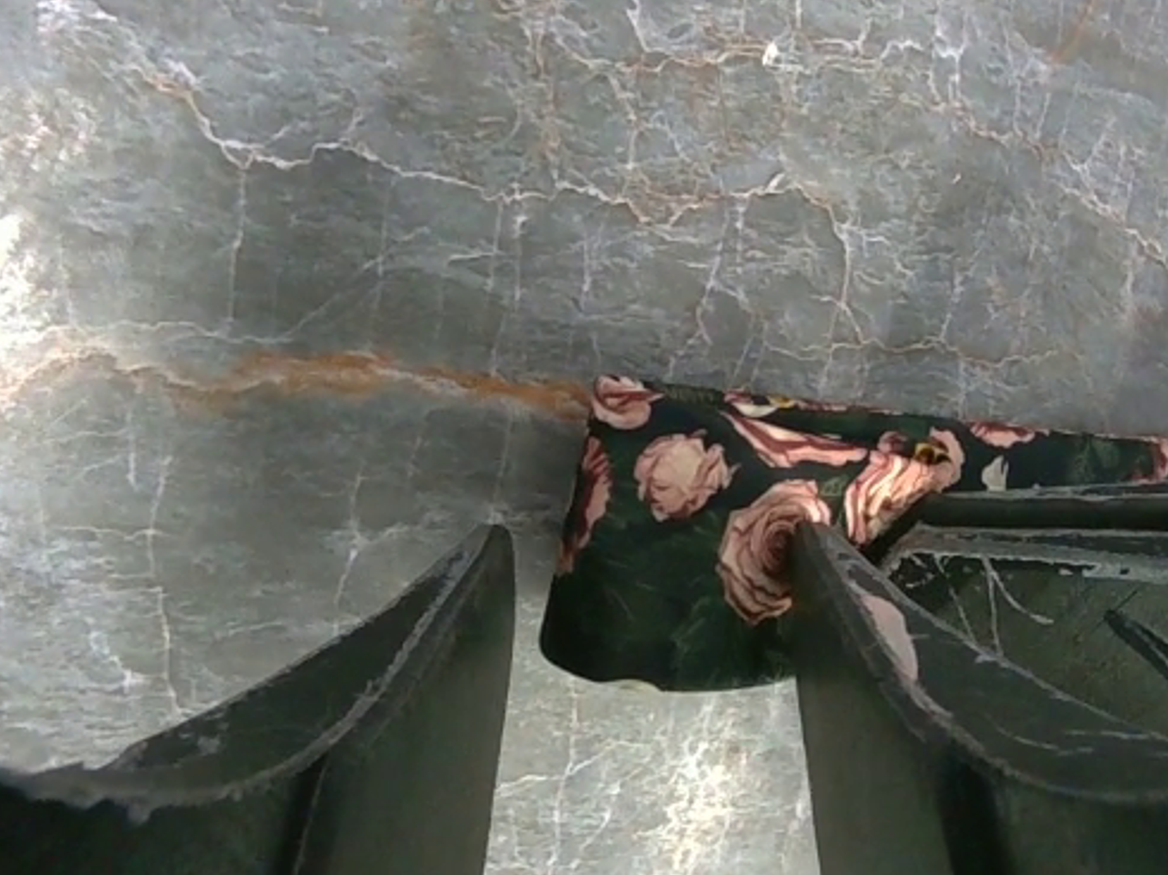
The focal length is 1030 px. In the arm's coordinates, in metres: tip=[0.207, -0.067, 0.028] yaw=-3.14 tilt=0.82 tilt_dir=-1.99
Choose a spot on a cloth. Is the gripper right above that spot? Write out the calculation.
Cloth: at (711, 466)
Going straight down, the gripper lands at: (648, 548)
Offset right in the picture ≈ 0.009 m
Offset up in the picture ≈ 0.012 m
Picture right, in the arm's axes = (cos(yaw), sin(yaw)) = (cos(-3.14), sin(-3.14)) = (-1.000, -0.002)
Picture up, in the arm's axes = (-sin(yaw), cos(yaw)) = (0.002, -1.000)
Move = offset right × picture right + offset up × picture up = 0.009 × (-1.000, -0.002) + 0.012 × (0.002, -1.000) = (-0.009, -0.012) m
Target = tip + move = (0.207, -0.067) + (-0.009, -0.012) = (0.198, -0.079) m
Length of the move = √((-0.009)² + (-0.012)²) = 0.015 m
Lined up (within 0.02 m)? 0.015 < 0.02, so yes
